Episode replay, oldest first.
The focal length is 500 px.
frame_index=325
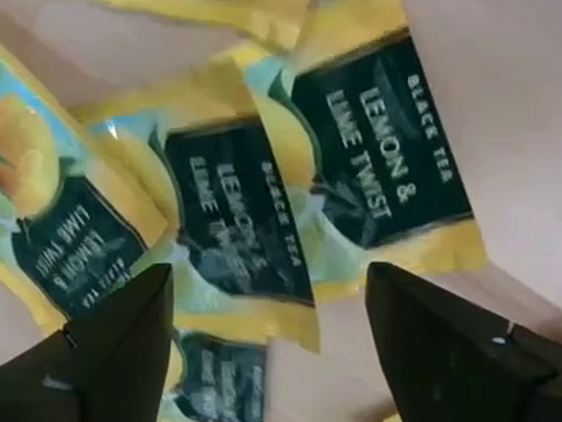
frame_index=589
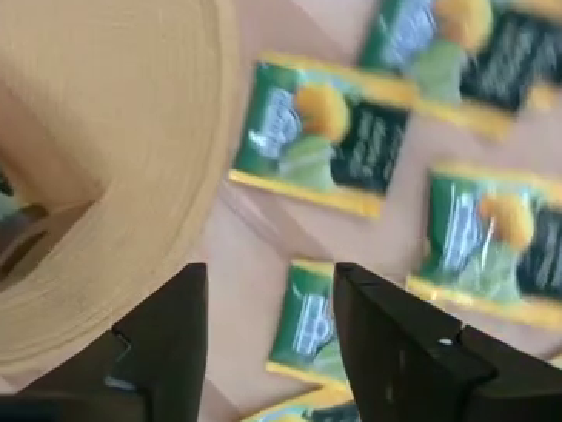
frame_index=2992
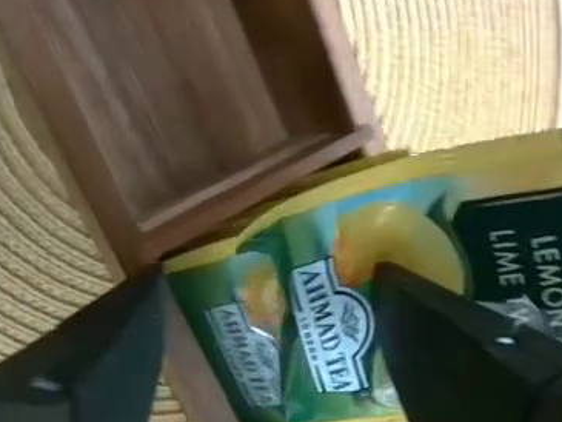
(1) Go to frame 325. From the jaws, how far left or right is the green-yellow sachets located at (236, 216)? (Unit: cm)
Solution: Left by 1.0 cm.
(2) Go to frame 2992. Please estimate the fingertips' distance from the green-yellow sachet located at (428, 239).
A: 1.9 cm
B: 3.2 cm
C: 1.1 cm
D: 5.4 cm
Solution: B
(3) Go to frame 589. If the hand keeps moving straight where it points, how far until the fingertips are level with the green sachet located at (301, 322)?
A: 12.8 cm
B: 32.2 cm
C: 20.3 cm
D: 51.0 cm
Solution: A
